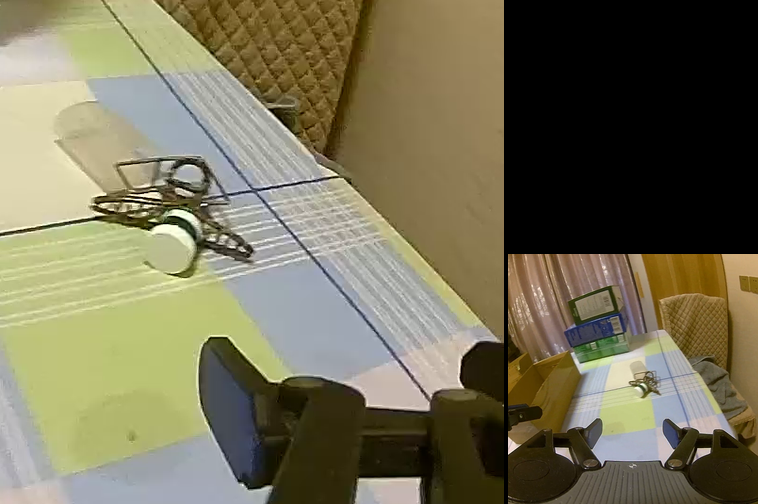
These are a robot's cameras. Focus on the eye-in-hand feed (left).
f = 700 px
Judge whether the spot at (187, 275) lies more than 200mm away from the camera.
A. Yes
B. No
A.

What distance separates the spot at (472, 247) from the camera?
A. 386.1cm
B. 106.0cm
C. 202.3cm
B.

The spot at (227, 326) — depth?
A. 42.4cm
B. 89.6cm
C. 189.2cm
A.

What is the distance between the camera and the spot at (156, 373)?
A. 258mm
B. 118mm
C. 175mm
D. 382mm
D.

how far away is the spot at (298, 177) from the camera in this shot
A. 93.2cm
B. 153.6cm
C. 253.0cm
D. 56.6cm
D.

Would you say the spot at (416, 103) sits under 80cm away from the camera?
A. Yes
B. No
B.

